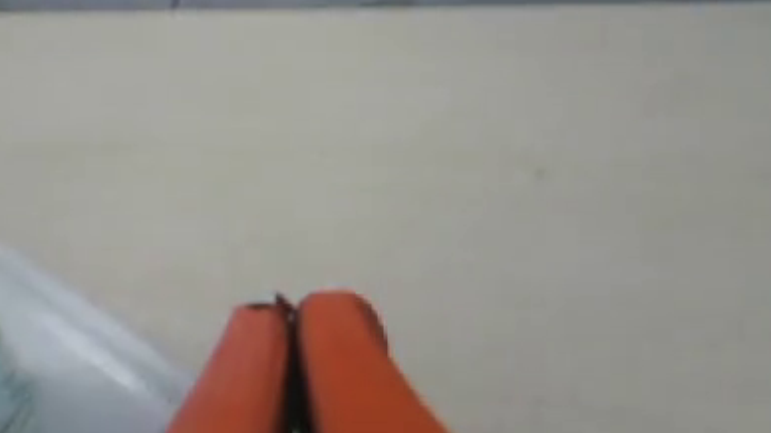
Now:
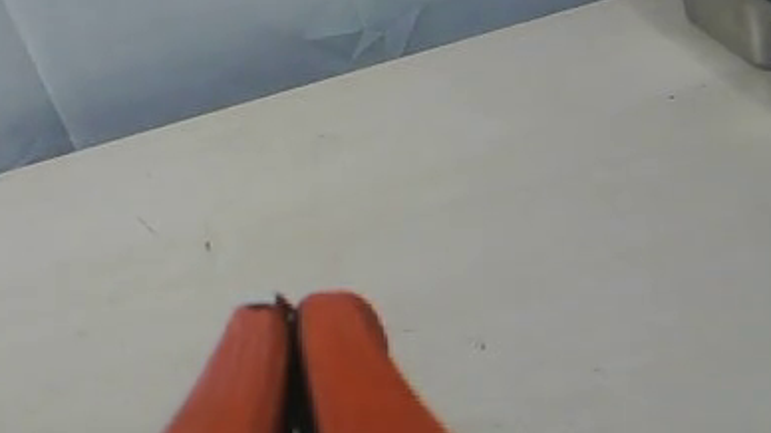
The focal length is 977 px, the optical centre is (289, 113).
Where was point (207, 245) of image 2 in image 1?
[545, 170]
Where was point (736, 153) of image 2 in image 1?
out of view
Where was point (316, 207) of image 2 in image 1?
[665, 166]
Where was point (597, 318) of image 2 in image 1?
out of view
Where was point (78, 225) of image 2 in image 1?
[421, 102]
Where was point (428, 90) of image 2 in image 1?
out of view
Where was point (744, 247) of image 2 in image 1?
out of view
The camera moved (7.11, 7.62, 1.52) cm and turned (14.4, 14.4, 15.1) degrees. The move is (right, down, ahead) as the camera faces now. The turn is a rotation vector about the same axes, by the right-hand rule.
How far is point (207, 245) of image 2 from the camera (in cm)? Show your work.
In image 1: (545, 170)
Lens distortion: small
Corrected for the turn = (545, 170) rotated by (-14.4, -14.4, -15.1) degrees = (339, 379)
Shift in y = 379 - 245 = 134 px
Pixels from centre = 379 - 113 = 266 px
Depth = (focal length * move down - pixels from centre * move ahead) / shift = (977 * 7.62 - 266 * 1.52) / 134 = (7444.74 - 404.32) / 134 = 7040.42 / 134 = 52.5 cm
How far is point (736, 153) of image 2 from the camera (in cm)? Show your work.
In image 1: out of view, so can't triangulate
Depth ~ 49.5 cm
